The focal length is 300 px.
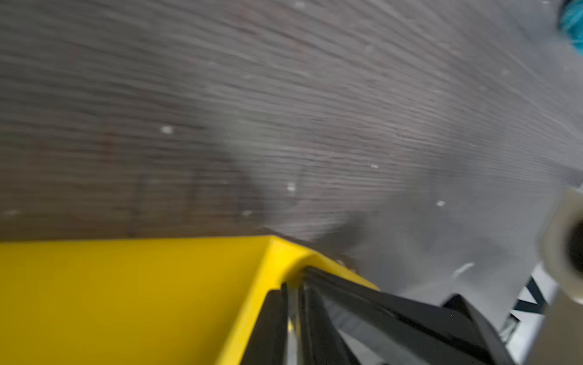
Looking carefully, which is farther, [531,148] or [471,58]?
[531,148]

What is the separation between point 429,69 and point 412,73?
0.040 ft

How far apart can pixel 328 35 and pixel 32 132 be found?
81mm

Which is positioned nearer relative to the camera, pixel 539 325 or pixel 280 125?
pixel 280 125

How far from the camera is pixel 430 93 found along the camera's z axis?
0.135m

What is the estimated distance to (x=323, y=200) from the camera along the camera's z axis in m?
0.126

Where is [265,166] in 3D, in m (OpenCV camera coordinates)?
(-0.009, -0.006, 0.101)

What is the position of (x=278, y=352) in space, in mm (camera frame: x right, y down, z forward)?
(-3, 37, 75)

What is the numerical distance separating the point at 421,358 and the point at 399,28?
0.108 metres

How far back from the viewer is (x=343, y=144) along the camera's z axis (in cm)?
11.7

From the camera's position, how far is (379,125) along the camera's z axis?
124mm

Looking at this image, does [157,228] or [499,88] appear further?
[499,88]

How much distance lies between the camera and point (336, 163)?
120 mm

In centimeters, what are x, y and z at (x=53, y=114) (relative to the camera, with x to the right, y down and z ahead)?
(-5.2, -1.4, 6.2)

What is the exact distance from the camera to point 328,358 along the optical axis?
0.236 feet

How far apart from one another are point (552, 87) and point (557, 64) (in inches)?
0.73

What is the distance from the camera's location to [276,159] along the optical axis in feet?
0.337

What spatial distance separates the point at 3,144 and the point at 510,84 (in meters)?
0.230

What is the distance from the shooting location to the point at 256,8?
75mm

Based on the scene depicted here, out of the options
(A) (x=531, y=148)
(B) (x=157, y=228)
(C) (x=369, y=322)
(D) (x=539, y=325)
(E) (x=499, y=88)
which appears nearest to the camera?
(B) (x=157, y=228)

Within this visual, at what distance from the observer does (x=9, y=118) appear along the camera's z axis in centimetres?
5.9

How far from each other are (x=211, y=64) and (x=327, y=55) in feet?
0.129

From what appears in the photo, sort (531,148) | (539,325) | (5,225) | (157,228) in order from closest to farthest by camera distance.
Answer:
(5,225), (157,228), (539,325), (531,148)
